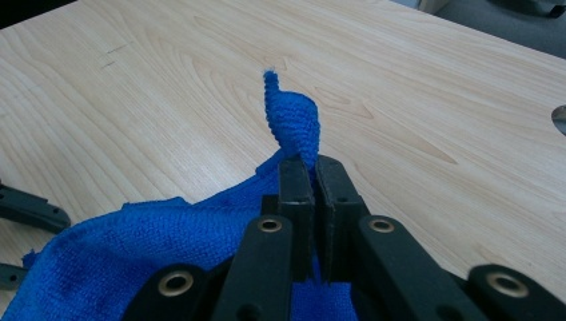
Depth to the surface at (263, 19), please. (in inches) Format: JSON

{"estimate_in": 13.6}

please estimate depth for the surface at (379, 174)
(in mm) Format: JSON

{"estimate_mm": 212}

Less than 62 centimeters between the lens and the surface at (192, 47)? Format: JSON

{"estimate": true}

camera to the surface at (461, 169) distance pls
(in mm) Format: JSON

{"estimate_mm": 212}

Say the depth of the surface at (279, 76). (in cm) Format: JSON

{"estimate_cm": 28.0}

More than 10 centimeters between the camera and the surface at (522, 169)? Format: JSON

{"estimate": true}

